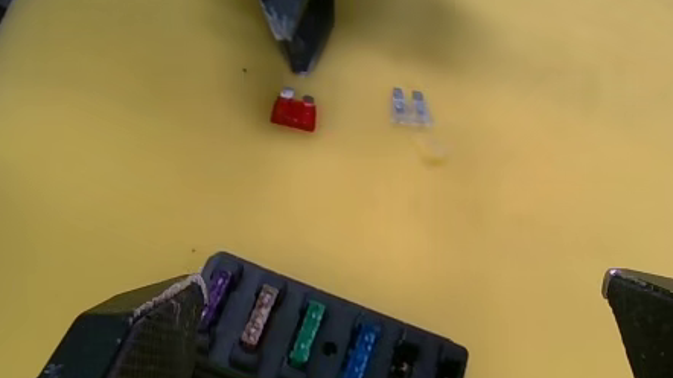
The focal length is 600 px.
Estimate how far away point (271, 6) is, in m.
0.24
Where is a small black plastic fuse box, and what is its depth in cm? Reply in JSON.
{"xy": [303, 365], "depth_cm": 17.9}
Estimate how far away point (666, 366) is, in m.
0.09
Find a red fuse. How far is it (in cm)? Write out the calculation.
Location: (294, 113)
Opposite edges: (274, 104), (315, 114)
Span in the image = sqrt((315 - 274)^2 + (114 - 104)^2) = 42 px
Physical span ≈ 1.7 cm
Distance = focal length * physical span / span in the image = 600 * 1.7 / 42 = 24.3 cm
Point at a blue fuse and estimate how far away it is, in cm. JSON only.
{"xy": [358, 357], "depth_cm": 18.5}
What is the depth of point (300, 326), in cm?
18.5
